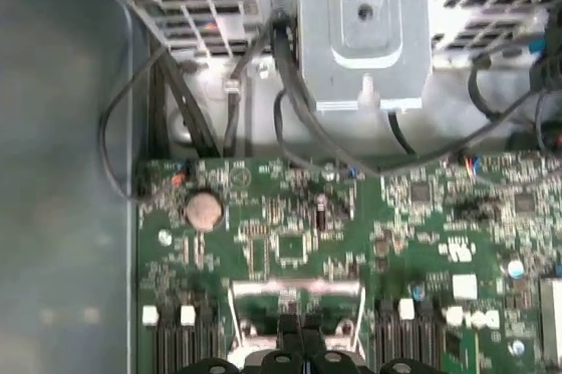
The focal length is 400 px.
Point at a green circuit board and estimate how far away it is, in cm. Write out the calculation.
Pixel: (445, 243)
Edges: (136, 267), (540, 288)
Apparent size = sqrt((540 - 136)^2 + (288 - 267)^2) = 405 px
Actual size: about 22.7 cm
Depth = focal length * actual size / apparent size = 400 * 22.7 / 405 = 22.4 cm
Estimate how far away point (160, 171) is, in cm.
23.1
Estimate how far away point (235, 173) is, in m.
0.230
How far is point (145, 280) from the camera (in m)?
0.227
